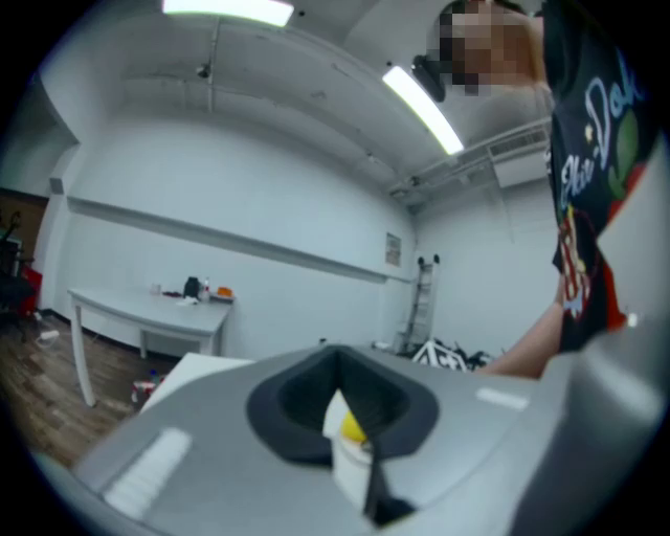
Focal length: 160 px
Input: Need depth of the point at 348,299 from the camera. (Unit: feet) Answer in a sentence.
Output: Measured from the camera, the point at 348,299 is 7.4 feet away.
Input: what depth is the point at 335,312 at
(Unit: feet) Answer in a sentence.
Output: From the lens, the point at 335,312 is about 7.0 feet away.
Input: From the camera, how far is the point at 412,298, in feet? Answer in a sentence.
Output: The point at 412,298 sits 9.1 feet from the camera.
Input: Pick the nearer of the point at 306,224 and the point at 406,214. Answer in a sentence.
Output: Of the two, the point at 306,224 and the point at 406,214, the one nearest the camera is the point at 306,224.
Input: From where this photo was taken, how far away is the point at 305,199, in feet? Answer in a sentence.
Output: From the lens, the point at 305,199 is about 6.2 feet away.
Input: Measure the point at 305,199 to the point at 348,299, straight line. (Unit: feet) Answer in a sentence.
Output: Between the point at 305,199 and the point at 348,299, the distance is 4.9 feet.
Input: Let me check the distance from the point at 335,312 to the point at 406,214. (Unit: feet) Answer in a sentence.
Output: The straight-line distance between the point at 335,312 and the point at 406,214 is 8.1 feet.
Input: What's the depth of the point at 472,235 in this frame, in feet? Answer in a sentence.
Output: The camera sees the point at 472,235 at a depth of 6.9 feet.
